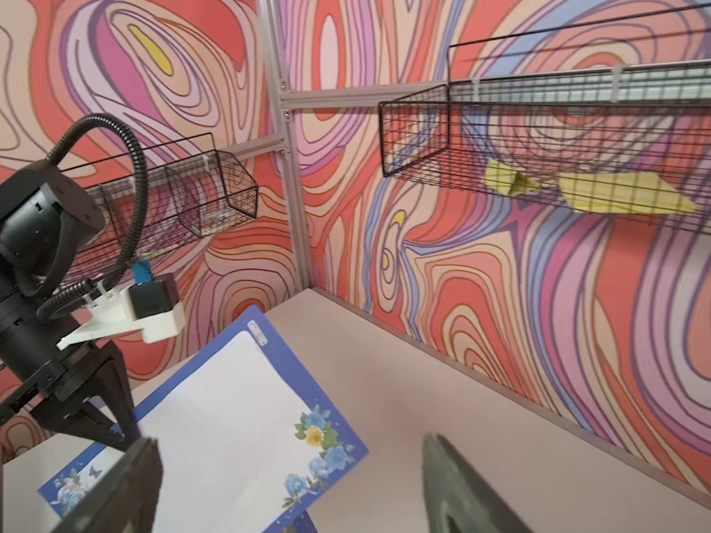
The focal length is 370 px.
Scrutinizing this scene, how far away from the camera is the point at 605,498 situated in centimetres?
54.8

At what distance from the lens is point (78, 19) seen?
526mm

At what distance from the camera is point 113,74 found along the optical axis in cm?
58.4

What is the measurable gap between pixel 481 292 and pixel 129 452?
67.5 cm

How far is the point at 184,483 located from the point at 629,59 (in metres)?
0.608

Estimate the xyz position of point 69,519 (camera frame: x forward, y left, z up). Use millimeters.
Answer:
(63, 52, -43)

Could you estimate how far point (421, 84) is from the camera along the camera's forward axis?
23.46 inches

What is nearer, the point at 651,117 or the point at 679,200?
the point at 679,200

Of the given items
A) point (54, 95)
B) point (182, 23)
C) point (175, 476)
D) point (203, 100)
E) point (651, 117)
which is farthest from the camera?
point (203, 100)

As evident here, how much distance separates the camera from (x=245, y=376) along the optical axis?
1.088ft

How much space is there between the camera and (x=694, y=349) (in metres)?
0.536

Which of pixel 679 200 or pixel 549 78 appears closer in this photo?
pixel 679 200

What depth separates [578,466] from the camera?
0.582 meters

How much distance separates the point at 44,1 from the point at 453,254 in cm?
78.1

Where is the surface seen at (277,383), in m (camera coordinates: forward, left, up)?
(0.335, 0.073, -0.098)

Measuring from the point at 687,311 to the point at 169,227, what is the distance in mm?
807

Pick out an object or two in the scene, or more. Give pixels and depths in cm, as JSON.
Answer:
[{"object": "blue-bordered sheet", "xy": [230, 431], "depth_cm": 33.0}]

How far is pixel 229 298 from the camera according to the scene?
2.945 ft
